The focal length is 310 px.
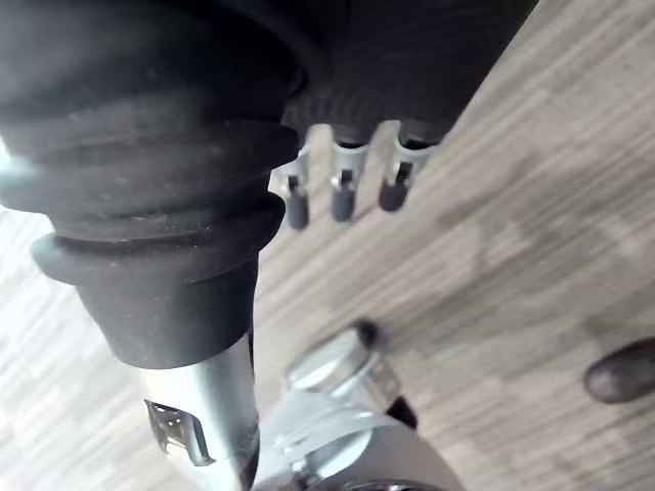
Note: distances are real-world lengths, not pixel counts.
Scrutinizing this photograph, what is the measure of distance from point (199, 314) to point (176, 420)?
0.077 metres

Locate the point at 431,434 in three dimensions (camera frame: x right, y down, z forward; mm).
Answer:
(186, 298, 521)

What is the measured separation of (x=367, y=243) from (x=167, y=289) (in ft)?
1.671

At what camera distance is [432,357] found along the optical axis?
1.703ft

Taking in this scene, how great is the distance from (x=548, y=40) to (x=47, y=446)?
5.001 ft

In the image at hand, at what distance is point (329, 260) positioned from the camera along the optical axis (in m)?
0.581

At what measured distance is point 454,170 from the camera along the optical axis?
0.502 m

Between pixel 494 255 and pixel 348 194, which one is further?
pixel 494 255

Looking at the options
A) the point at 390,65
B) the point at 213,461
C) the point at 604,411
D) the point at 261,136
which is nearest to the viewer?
the point at 261,136

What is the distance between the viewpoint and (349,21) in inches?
2.48

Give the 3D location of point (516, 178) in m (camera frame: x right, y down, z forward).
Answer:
(0.298, -0.121, 0.470)

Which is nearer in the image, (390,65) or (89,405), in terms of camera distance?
(390,65)

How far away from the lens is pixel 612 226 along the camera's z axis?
0.430m

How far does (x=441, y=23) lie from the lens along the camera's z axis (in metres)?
0.084

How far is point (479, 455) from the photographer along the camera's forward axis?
0.495 m

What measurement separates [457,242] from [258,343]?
426 millimetres

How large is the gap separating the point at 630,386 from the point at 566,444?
0.124m

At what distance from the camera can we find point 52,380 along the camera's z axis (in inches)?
35.06

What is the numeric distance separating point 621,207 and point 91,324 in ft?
3.741

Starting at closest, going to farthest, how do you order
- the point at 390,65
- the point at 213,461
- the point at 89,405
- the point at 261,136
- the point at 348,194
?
the point at 261,136 < the point at 390,65 < the point at 213,461 < the point at 348,194 < the point at 89,405

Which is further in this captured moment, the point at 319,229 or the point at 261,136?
the point at 319,229

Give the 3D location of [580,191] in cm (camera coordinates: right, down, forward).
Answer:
(37.3, -9.5, 44.1)

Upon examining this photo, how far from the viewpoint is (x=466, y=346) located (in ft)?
1.647
